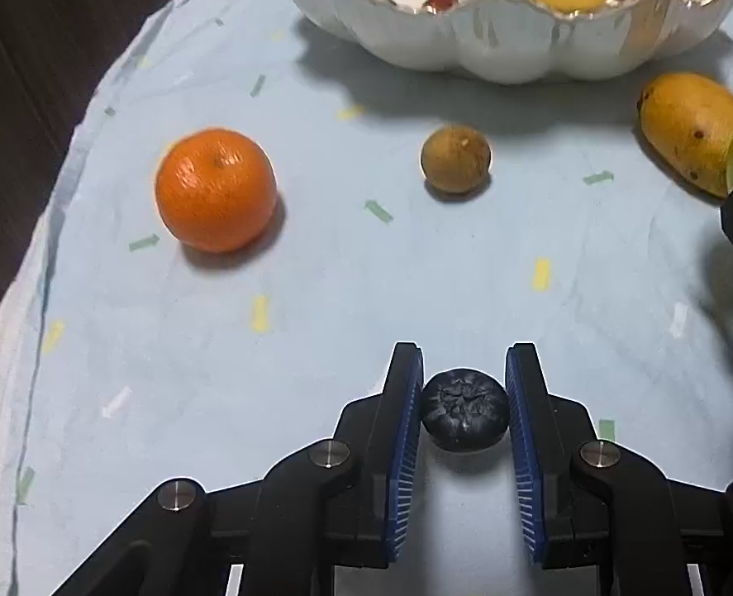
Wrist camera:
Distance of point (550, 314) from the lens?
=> 15.4 cm
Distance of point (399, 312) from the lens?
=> 16.5 cm
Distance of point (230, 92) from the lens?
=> 25.9 cm
